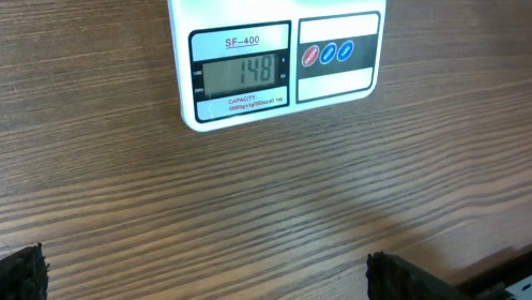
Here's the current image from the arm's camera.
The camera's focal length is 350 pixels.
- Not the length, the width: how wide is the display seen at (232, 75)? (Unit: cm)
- Looks like 1.8 centimetres.
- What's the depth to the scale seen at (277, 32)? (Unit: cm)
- 21.3 centimetres, roughly.
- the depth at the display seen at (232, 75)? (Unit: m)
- I'd say 0.212 metres.
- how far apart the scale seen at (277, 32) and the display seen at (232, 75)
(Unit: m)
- Best guess: 0.039 metres.
